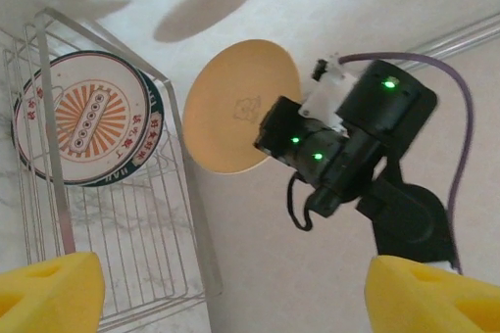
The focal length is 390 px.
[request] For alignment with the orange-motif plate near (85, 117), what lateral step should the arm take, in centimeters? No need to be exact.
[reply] left: 19 cm
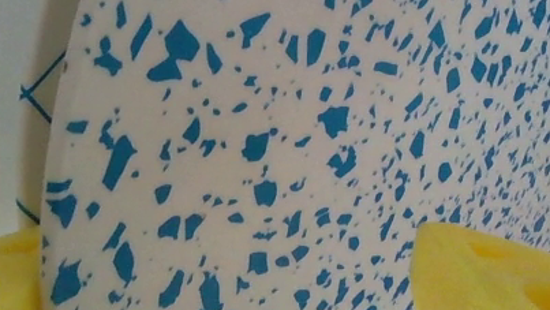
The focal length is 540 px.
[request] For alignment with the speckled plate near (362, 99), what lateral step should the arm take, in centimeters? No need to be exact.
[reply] right: 2 cm
